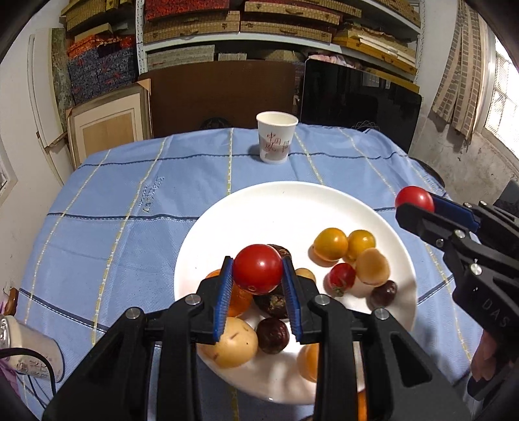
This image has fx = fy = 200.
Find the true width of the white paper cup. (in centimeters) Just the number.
6.0
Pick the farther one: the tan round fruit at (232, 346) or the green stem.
green stem
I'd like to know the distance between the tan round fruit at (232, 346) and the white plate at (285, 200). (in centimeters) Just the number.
19.2
